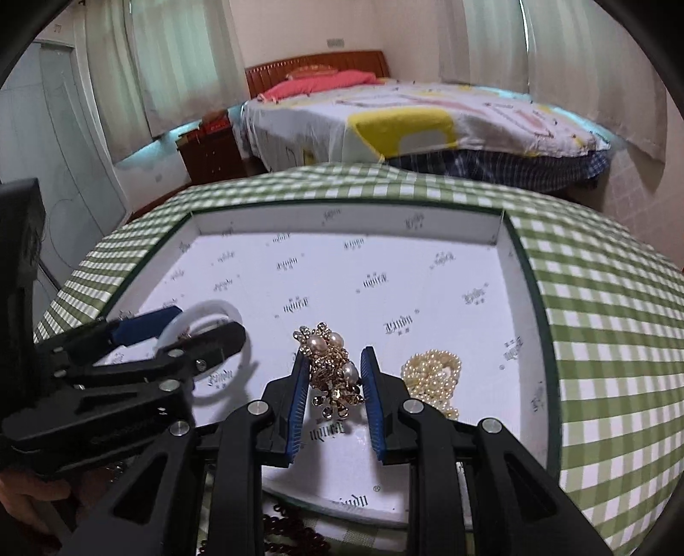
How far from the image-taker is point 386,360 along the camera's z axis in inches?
5.68

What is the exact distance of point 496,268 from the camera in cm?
17.6

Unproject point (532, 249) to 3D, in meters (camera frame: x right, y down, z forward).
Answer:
(0.183, -0.040, 0.187)

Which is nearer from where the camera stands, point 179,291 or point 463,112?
point 179,291

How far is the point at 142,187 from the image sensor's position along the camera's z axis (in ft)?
6.007

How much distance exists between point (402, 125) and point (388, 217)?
0.288 meters

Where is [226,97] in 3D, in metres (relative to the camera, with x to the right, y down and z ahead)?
(-0.895, -1.647, 1.607)

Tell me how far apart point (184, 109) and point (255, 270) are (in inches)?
91.23

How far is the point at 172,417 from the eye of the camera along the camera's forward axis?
72 millimetres

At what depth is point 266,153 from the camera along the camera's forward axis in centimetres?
117.5

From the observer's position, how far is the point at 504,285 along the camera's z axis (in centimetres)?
16.4

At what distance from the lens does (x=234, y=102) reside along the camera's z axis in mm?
1657

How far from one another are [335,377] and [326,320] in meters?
0.063

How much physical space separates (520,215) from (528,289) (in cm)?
14.1

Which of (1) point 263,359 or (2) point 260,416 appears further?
(1) point 263,359

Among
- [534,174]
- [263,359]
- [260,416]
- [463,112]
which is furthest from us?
[534,174]

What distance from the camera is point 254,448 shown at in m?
0.061
